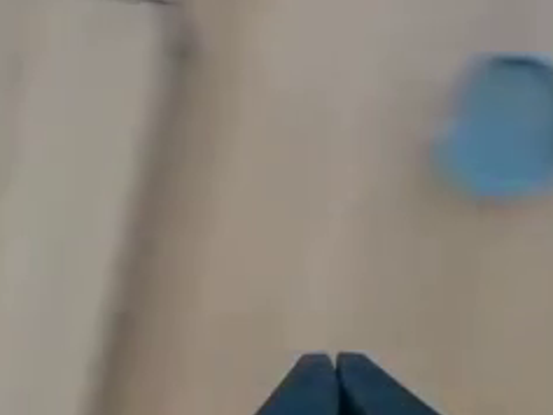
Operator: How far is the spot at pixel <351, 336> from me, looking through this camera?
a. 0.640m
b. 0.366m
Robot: b.
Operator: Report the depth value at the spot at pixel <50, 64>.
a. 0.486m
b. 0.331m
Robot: b.
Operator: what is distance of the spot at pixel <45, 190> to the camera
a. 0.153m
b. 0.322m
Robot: b.
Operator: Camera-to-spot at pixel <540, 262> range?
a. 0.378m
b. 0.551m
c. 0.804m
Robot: a.
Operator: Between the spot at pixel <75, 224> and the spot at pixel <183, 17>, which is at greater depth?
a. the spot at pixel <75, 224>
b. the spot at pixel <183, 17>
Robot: b.
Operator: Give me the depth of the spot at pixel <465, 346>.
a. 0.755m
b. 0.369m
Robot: b.
